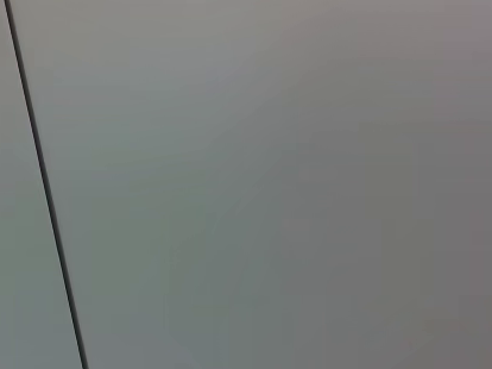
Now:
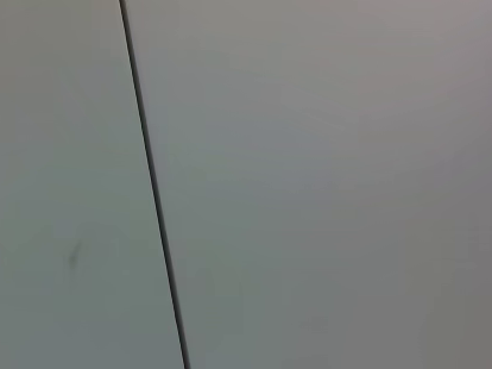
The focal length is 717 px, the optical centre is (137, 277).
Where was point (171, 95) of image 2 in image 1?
[47, 38]
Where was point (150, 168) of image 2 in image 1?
[28, 108]
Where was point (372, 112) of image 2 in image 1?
[234, 54]
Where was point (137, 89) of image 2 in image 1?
[13, 32]
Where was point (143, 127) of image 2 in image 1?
[20, 69]
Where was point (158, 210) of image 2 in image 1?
[38, 148]
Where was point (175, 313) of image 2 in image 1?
[56, 244]
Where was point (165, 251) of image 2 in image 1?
[46, 187]
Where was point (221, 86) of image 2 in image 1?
[94, 29]
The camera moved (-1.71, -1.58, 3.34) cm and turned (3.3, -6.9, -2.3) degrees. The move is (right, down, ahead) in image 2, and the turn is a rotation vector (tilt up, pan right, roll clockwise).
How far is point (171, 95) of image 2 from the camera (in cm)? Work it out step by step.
Same point in image 1: (47, 38)
Lens distortion: small
Corrected for the turn = (47, 38) rotated by (-3.3, 6.9, 2.3) degrees = (143, 83)
Shift in x = 143 - 171 = -28 px
Pixels from centre = 143 - 137 = 6 px
Depth = (focal length × move right - pixels from centre × move ahead) / shift = (717 × (-1.71) - 6 × 3.34) / (-28) = (-1226.07 - 20.04) / (-28) = -1246.11 / (-28) = 44.5 cm
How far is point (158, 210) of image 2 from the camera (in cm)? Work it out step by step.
Same point in image 1: (38, 148)
Lens distortion: small
Corrected for the turn = (38, 148) rotated by (-3.3, 6.9, 2.3) degrees = (130, 189)
Shift in x = 130 - 158 = -28 px
Pixels from centre = 130 - 137 = -7 px
Depth = (focal length × move right - pixels from centre × move ahead) / shift = (717 × (-1.71) - (-7) × 3.34) / (-28) = (-1226.07 - (-23.38)) / (-28) = -1202.69 / (-28) = 43.0 cm
